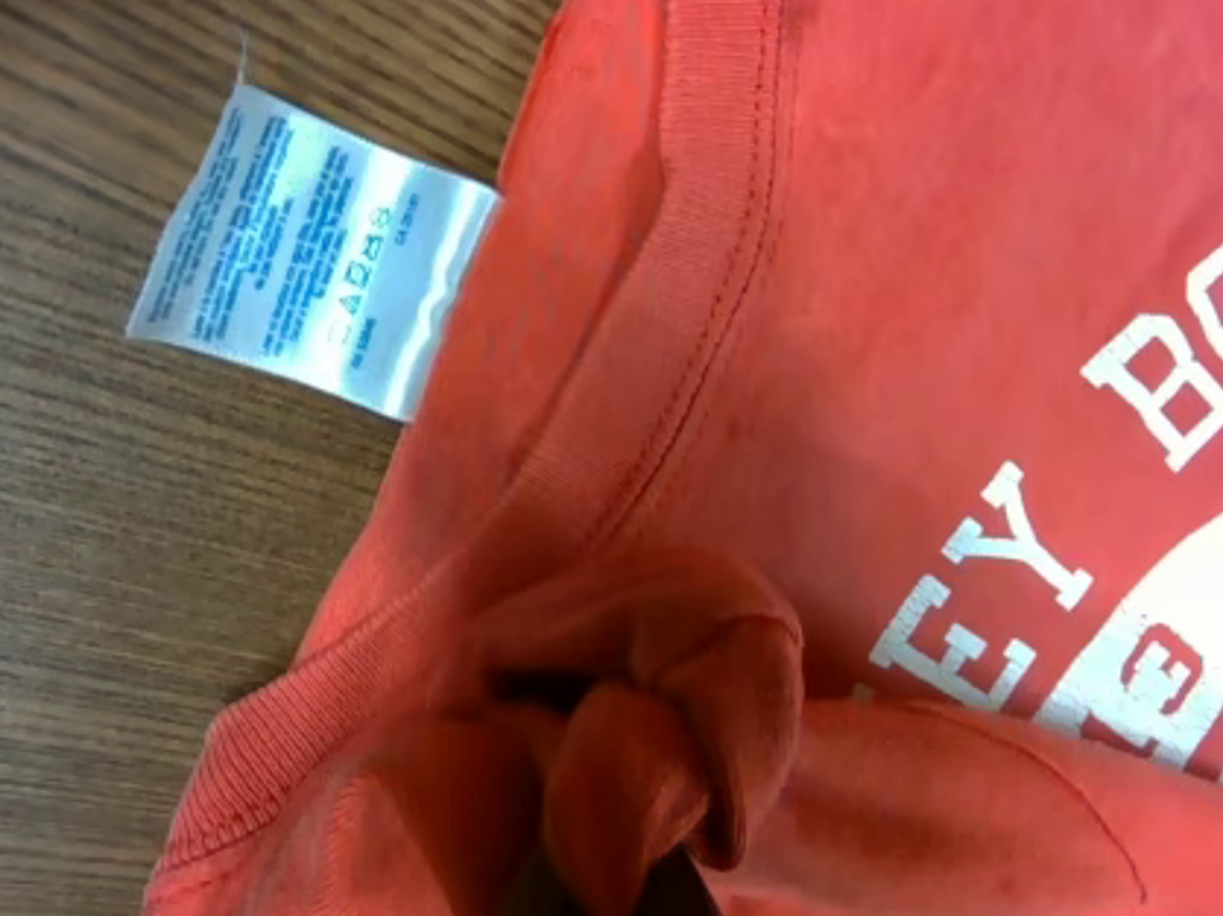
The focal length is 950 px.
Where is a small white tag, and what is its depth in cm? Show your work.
Position in the image: (326, 229)
Edge pixels: (180, 207), (447, 311)
Apparent size = √((447 - 180)² + (311 - 207)²) = 287 px
True size ≈ 3.6 cm
Depth = focal length × true size / apparent size = 950 × 3.6 / 287 = 11.9 cm
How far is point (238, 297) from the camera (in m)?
0.125
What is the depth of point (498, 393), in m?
0.141
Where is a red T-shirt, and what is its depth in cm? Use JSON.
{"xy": [1007, 299], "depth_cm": 17.0}
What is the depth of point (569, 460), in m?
0.147
